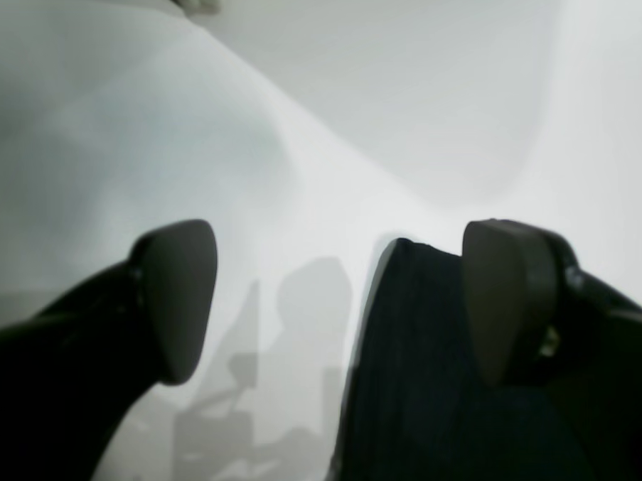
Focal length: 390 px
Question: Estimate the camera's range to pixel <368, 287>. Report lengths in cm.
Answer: 19

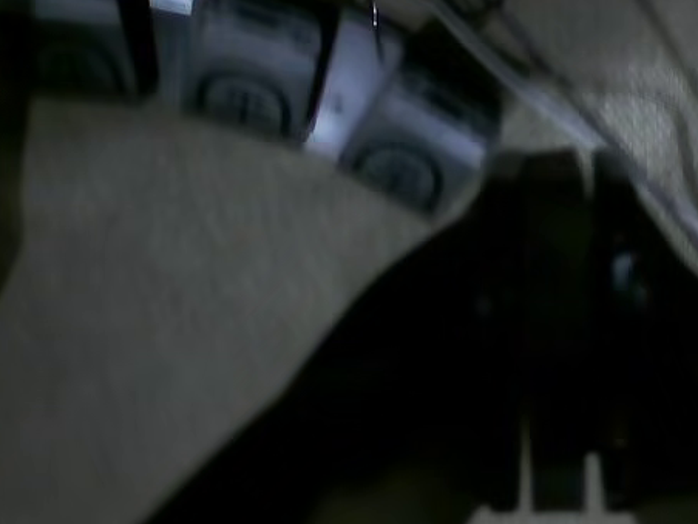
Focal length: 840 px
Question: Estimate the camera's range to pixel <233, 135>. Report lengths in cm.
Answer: 70

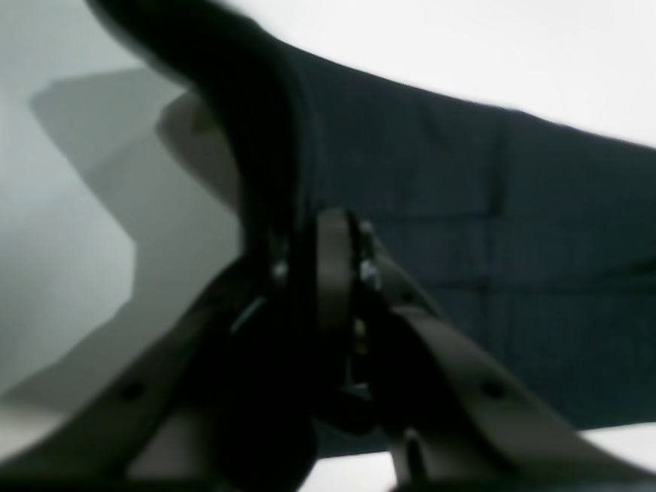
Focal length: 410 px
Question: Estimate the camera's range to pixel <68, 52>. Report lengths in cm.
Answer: 15

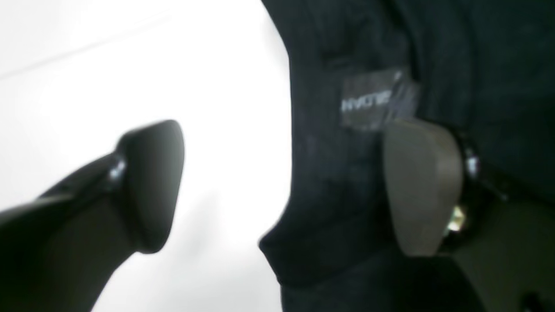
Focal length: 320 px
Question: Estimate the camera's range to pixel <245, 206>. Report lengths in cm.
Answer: 21

